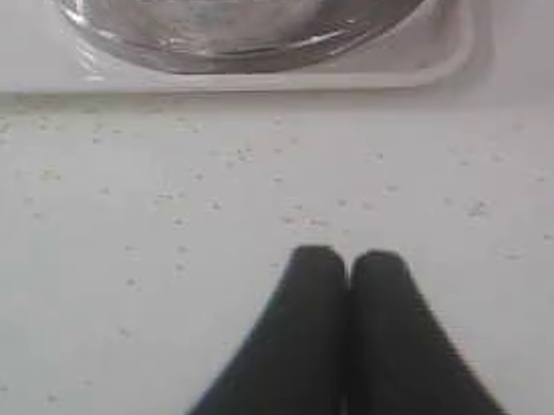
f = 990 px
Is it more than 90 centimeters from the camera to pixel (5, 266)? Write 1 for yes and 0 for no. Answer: 0
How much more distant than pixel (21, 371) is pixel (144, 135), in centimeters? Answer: 7.5
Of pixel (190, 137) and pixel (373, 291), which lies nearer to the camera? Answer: pixel (373, 291)
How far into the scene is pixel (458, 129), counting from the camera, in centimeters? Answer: 38.0
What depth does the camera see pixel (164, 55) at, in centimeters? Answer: 40.4
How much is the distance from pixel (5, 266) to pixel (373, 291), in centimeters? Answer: 26.9
